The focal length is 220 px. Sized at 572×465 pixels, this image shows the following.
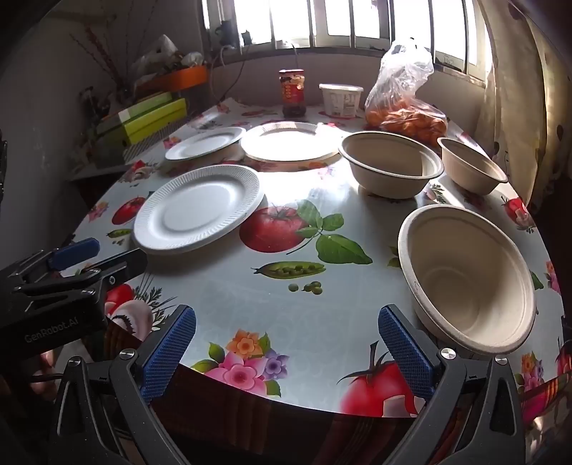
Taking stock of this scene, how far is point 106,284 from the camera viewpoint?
99mm

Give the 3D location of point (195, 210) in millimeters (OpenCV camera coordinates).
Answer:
(-110, -40, 251)

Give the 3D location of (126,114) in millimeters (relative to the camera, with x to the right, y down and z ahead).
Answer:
(-468, -378, 436)

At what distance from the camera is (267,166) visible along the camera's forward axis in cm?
31.1

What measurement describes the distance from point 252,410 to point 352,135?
1.005 feet

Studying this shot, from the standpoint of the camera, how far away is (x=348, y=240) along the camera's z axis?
197 mm

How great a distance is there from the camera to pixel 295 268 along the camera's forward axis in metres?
0.180

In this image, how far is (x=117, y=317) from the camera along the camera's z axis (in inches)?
5.80

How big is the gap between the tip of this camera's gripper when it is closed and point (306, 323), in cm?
2.9

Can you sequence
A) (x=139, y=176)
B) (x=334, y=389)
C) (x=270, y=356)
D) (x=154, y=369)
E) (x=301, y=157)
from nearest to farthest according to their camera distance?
1. (x=154, y=369)
2. (x=334, y=389)
3. (x=270, y=356)
4. (x=301, y=157)
5. (x=139, y=176)

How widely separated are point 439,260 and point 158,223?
307 mm

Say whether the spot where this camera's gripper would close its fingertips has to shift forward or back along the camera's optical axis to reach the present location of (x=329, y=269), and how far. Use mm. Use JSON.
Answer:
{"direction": "forward", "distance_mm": 47}

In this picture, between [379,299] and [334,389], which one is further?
[379,299]

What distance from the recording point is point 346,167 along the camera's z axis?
295 millimetres

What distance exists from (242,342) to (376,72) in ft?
2.690

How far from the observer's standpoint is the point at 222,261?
191 millimetres

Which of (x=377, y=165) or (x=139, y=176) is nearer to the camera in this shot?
(x=377, y=165)

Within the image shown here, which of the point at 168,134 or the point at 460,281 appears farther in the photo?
the point at 168,134

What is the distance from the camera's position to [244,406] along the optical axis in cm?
10.7

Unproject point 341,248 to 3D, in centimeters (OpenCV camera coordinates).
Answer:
(5.0, 0.5, 19.1)

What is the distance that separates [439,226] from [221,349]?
7.74 inches

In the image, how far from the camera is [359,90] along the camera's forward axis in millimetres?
438

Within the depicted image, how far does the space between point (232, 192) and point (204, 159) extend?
156 millimetres

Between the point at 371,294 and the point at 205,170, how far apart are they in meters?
0.284

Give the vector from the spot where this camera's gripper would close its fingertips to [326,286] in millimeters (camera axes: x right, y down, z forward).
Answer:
(30, -3, 36)

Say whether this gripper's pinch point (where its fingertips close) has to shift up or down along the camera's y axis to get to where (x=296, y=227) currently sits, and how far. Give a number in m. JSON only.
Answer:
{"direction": "up", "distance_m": 0.052}

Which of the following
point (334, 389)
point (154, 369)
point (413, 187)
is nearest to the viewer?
point (154, 369)
